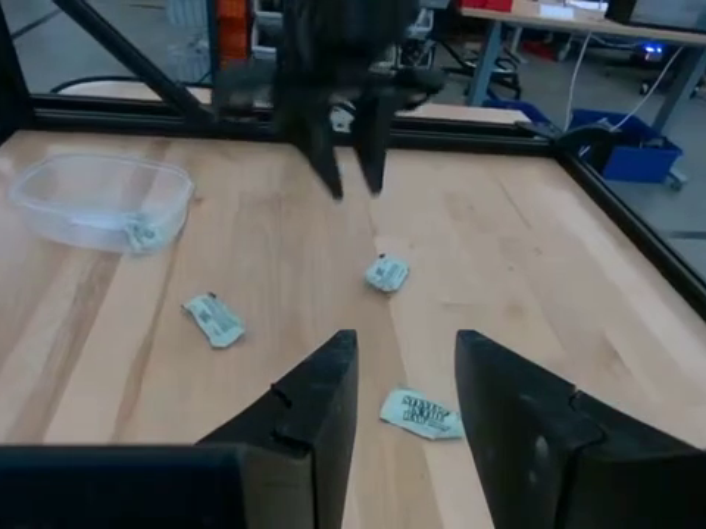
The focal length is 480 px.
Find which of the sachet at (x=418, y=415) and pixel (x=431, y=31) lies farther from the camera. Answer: pixel (x=431, y=31)
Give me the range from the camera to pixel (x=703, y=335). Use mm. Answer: approx. 421 mm
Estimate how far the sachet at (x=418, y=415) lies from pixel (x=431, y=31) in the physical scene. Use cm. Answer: approx. 209.4 cm
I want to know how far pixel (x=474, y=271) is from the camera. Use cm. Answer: approx. 46.2 cm
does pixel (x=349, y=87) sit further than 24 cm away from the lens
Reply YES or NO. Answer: YES
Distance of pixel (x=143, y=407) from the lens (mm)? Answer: approx. 309 mm
